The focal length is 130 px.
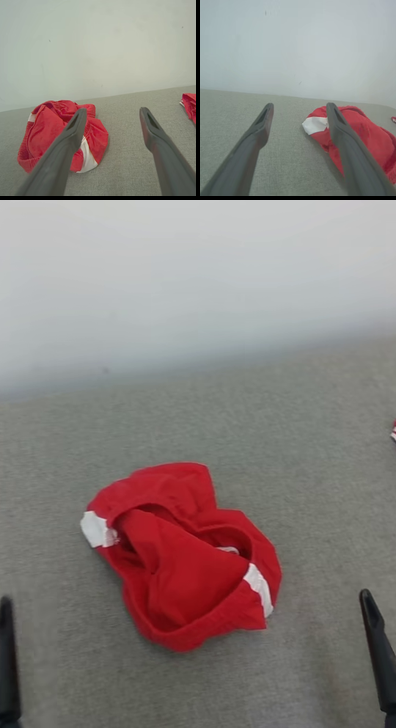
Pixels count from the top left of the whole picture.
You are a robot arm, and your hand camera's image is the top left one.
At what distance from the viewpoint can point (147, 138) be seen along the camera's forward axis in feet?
0.271

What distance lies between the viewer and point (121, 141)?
0.868 feet

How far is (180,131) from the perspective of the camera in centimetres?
24.6

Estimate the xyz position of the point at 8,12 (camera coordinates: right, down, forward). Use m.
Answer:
(-0.379, -0.364, 0.637)

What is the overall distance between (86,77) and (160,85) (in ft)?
1.181

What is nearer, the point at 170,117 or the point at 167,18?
the point at 170,117

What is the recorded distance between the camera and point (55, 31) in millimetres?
624

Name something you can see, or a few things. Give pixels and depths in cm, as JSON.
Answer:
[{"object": "garment", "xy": [44, 130], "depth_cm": 25.4}]

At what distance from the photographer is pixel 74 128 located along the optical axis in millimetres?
90

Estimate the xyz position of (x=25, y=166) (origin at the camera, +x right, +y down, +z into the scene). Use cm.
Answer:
(-11.8, 11.3, 22.7)

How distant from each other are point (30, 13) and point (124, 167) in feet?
2.306

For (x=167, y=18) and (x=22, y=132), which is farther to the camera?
(x=167, y=18)

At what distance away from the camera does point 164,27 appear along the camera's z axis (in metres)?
0.523

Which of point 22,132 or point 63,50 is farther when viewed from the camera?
point 63,50

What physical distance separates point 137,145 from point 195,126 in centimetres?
13.2

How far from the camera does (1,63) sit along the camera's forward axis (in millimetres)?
735

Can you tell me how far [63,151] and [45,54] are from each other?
0.677 m

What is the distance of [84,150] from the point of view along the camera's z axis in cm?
21.4
